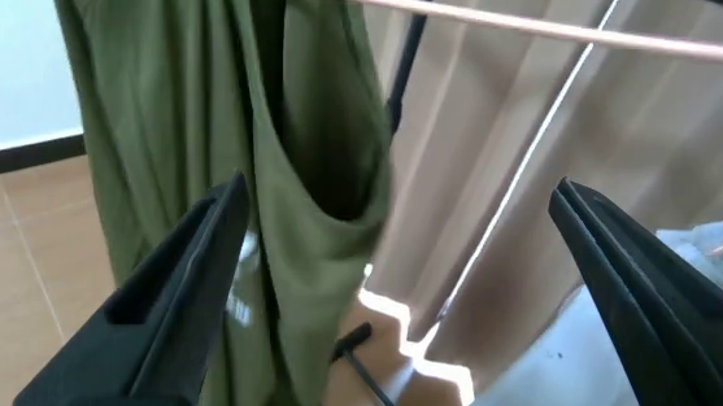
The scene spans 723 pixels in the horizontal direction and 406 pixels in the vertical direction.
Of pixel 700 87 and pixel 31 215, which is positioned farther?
pixel 31 215

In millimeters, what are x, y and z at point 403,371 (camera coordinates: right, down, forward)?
(116, 471, 1159)

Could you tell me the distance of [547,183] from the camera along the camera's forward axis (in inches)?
28.23

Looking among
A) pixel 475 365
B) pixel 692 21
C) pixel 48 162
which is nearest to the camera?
pixel 692 21

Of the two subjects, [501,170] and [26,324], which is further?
[26,324]

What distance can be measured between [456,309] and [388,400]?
0.308 metres

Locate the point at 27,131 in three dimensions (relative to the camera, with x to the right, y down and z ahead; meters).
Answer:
(-1.172, -0.250, 1.496)

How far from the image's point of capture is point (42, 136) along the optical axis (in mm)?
1532

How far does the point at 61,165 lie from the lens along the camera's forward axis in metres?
1.564

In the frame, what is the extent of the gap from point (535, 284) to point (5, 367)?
128.1cm

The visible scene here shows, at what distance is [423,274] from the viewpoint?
1.057 m

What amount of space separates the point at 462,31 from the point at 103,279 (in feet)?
3.964

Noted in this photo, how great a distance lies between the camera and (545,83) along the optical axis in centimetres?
64.8

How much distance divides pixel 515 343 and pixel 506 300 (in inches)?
4.87

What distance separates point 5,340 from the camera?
109.9 cm

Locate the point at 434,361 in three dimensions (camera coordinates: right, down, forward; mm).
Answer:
(206, 449, 1177)

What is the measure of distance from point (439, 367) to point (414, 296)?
0.732 feet

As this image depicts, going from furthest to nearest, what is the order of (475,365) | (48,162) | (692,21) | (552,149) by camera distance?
(48,162), (475,365), (552,149), (692,21)

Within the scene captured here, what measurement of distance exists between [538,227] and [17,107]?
1668mm

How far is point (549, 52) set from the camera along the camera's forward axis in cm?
62.5

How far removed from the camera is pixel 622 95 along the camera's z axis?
22.92 inches

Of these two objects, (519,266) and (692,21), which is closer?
(692,21)

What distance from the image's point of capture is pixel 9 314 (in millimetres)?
1150
